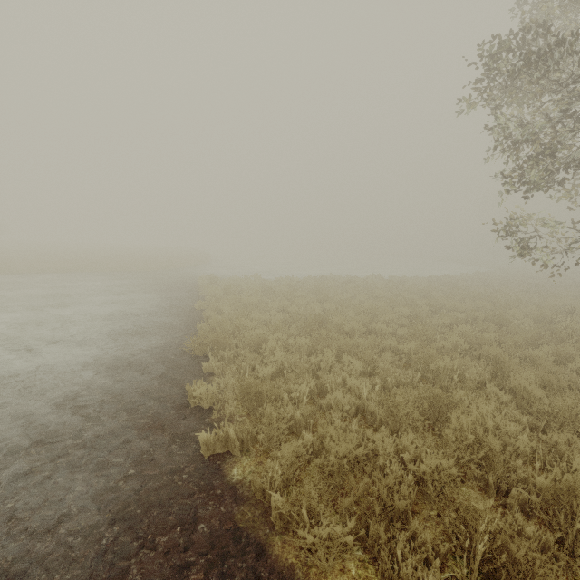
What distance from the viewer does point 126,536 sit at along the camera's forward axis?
2.82 meters

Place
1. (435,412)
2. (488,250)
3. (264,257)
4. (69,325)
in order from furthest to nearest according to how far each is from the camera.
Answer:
(488,250) → (264,257) → (69,325) → (435,412)

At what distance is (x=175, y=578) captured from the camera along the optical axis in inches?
98.1

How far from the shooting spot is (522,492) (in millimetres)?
3203

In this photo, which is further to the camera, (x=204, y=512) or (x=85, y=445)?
(x=85, y=445)

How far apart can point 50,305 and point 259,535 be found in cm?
1254

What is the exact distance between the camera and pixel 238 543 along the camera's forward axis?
2795 millimetres

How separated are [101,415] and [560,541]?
6.06 m

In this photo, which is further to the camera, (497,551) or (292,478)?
(292,478)

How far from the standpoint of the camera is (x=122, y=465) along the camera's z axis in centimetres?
369

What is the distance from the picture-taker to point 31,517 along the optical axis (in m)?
3.00

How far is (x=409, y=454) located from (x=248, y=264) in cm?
3064

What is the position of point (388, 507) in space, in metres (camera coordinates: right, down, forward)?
(1.02, 2.25, 3.01)

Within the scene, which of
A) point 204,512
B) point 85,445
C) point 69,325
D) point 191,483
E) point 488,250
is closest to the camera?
point 204,512

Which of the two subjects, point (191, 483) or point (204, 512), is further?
point (191, 483)

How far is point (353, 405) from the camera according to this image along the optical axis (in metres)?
4.84

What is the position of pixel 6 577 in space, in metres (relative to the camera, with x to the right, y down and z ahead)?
(-2.41, 2.45, 2.47)

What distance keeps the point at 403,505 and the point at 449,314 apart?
9.31 m

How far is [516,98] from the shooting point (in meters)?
6.18

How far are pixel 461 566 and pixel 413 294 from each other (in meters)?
12.8

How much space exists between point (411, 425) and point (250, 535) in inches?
99.2

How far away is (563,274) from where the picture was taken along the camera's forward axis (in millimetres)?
31484

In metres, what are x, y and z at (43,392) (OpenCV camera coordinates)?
(-4.50, 1.87, 5.28)
